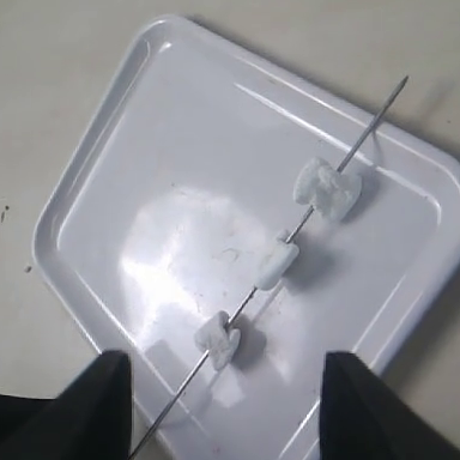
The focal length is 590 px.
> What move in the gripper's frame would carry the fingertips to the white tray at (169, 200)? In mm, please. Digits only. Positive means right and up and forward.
[-33, -31, 237]
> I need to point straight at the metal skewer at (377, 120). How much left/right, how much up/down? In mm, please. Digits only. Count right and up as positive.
[69, 27]
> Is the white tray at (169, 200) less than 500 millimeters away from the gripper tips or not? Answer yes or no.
yes
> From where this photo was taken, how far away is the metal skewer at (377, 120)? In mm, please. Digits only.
269
